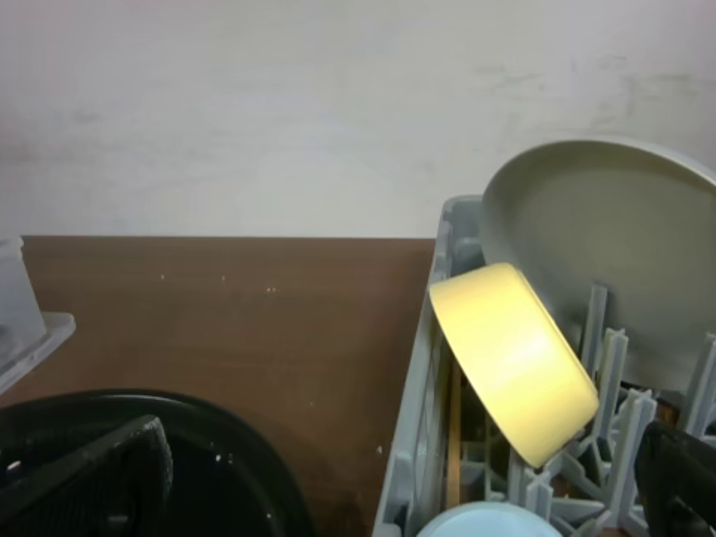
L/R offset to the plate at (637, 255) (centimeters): right 14.5
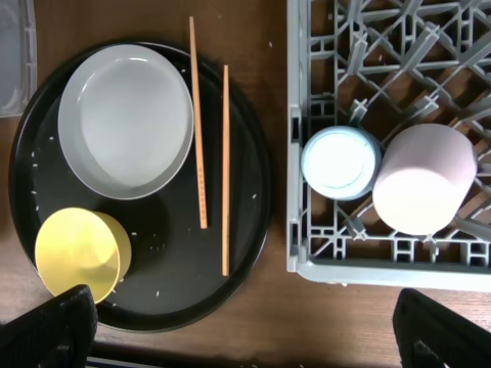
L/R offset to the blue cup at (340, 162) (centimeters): right 7.9
